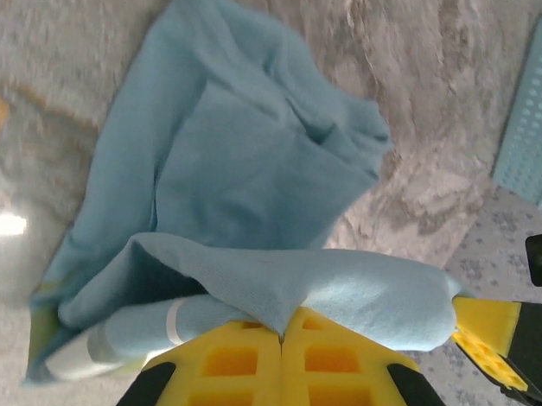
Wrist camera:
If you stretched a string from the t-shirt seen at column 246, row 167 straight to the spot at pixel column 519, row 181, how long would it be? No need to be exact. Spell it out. Twenty inches
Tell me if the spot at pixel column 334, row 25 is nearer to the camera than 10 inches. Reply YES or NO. YES
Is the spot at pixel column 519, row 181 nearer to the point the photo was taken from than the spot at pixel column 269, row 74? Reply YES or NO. NO
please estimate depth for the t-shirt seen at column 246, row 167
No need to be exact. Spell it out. Nine inches
